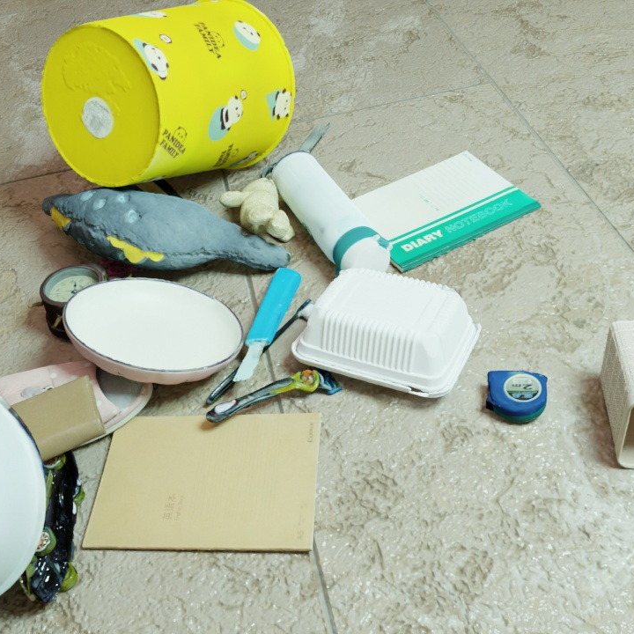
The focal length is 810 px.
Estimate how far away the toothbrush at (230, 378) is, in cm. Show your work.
Opposite edges: (205, 405), (311, 302)
Actual size across the line of sight ≈ 16.0 cm
Size in the image = √((311 − 205)² + (405 − 302)²) = 148 px
Distance from the camera = focal length × actual size / size in the image = 810 × 16.0 / 148 = 87.6 cm
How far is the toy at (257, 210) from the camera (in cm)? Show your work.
Opposite edges: (259, 177), (286, 242)
Actual size across the line of sight ≈ 8.6 cm
Size in the image = √((286 − 259)² + (242 − 177)²) = 70 px
Distance from the camera = focal length × actual size / size in the image = 810 × 8.6 / 70 = 99.5 cm
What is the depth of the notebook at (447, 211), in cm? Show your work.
Opposite edges: (393, 264), (533, 198)
Actual size across the line of sight ≈ 19.5 cm
Size in the image = √((533 − 393)² + (264 − 198)²) = 155 px
Distance from the camera = focal length × actual size / size in the image = 810 × 19.5 / 155 = 101.9 cm
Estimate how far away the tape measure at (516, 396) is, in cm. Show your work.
Opposite edges: (486, 398), (547, 398)
Actual size across the line of sight ≈ 5.9 cm
Size in the image = 547 − 486 = 61 px
Distance from the camera = focal length × actual size / size in the image = 810 × 5.9 / 61 = 78.3 cm
